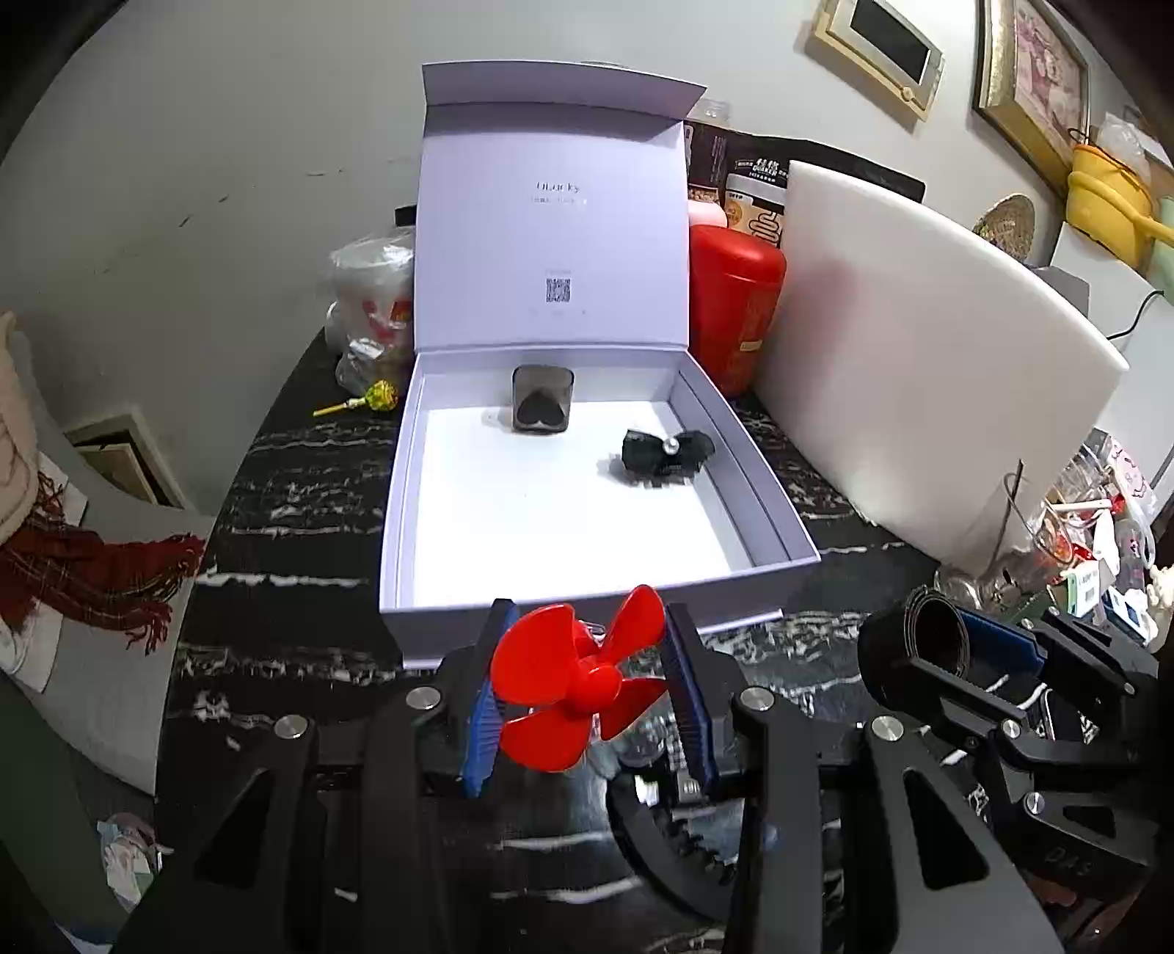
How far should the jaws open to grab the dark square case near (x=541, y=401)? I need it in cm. 4.4 cm.
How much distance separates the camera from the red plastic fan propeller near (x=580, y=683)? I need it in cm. 9.4 cm.
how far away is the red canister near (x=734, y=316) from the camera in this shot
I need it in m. 0.352 m.
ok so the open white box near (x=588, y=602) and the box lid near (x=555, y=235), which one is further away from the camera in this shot The box lid.
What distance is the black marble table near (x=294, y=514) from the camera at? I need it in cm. 27.2 cm.
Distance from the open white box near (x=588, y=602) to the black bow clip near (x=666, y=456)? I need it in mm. 145 mm.
